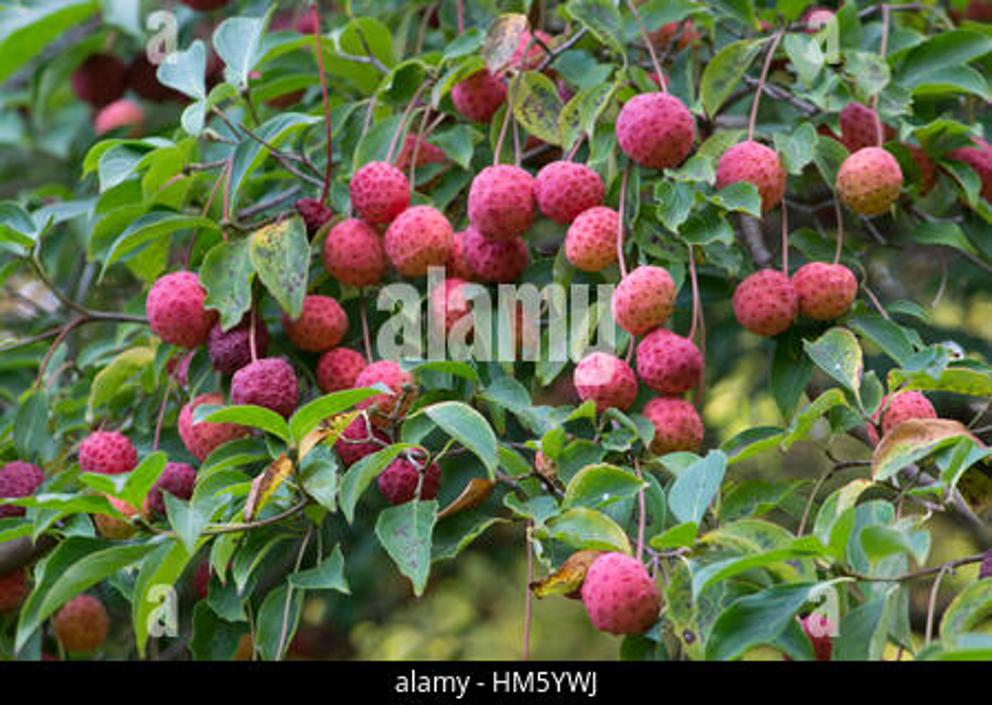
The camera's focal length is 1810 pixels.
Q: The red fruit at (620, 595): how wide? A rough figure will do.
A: ~2 centimetres
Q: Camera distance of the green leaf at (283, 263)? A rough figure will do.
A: ~55 centimetres
